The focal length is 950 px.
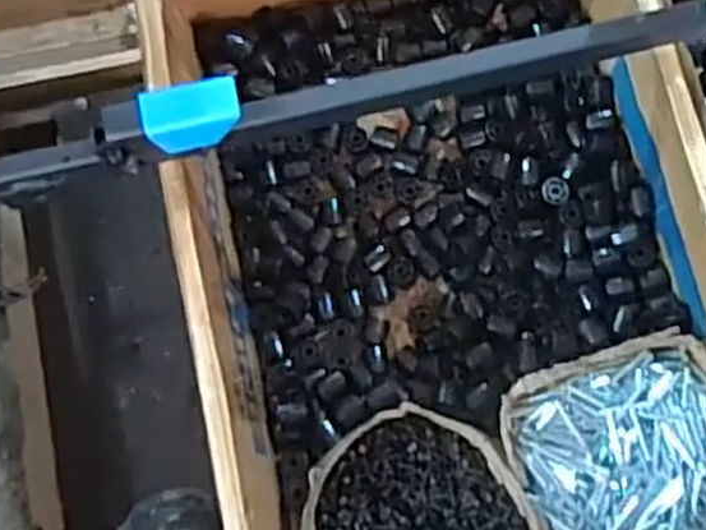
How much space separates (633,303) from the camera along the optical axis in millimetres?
714

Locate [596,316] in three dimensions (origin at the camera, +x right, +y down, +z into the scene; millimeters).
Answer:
(189, 39, 718)

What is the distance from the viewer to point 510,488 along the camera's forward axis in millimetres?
651

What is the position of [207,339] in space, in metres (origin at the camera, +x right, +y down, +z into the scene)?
(-0.085, 0.044, 0.587)

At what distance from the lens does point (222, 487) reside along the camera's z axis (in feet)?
1.871

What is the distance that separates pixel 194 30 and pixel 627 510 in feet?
1.617

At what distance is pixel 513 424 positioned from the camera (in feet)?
2.205

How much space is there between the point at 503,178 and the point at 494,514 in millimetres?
259

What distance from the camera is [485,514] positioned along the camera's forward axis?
656mm

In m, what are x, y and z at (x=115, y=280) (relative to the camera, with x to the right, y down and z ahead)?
(-0.201, 0.012, 0.844)

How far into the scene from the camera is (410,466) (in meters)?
0.672

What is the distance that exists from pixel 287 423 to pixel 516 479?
174 mm

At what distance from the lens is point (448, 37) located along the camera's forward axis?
78.5 cm

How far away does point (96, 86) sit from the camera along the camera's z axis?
0.852 m

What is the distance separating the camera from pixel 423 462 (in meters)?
0.672

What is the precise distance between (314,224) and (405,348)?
0.122 metres
